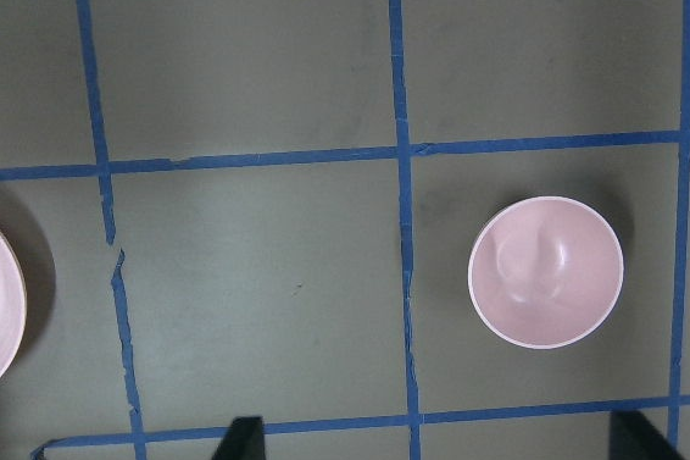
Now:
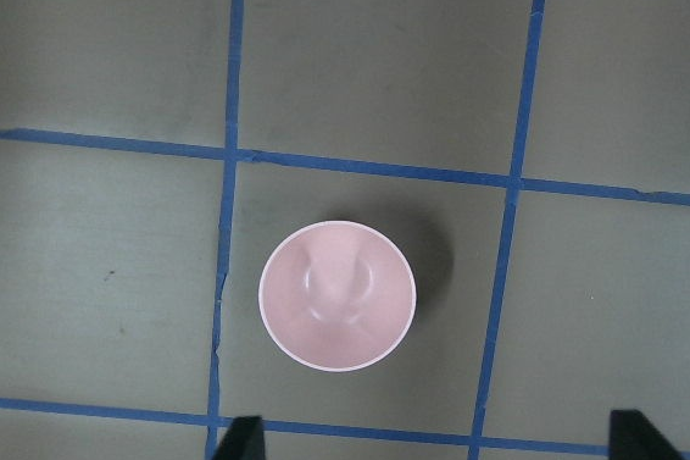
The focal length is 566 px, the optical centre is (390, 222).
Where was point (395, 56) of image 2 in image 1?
[555, 28]
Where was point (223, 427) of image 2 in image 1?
[425, 423]
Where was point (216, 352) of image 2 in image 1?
[410, 350]
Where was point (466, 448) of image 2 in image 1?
[665, 409]
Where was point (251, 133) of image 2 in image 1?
[422, 127]
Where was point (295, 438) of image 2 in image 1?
[496, 425]
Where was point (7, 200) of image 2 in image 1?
[191, 230]
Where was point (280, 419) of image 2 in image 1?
[480, 407]
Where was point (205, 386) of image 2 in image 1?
[402, 385]
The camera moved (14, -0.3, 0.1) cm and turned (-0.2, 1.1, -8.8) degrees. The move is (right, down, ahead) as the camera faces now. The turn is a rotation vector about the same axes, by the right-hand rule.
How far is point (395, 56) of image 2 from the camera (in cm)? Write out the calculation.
Same point in image 1: (555, 28)
Lens distortion: small
Corrected for the turn = (555, 28) rotated by (0.2, -1.1, 8.8) degrees = (571, 54)
Shift in x = 571 - 395 = 176 px
Pixels from centre = 571 - 390 = 181 px
Depth = (focal length * move right - pixels from centre * move ahead) / shift = (566 * 14 - 181 * 0.1) / 176 = (7924 - 18.1) / 176 = 7905.9 / 176 = 44.9 cm
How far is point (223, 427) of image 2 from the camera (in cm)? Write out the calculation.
Same point in image 1: (425, 423)
Lens distortion: small
Corrected for the turn = (425, 423) rotated by (0.2, -1.1, 8.8) degrees = (383, 423)
Shift in x = 383 - 223 = 160 px
Pixels from centre = 383 - 390 = -7 px
Depth = (focal length * move right - pixels from centre * move ahead) / shift = (566 * 14 - (-7) * 0.1) / 160 = (7924 - (-0.7)) / 160 = 7924.7 / 160 = 49.5 cm
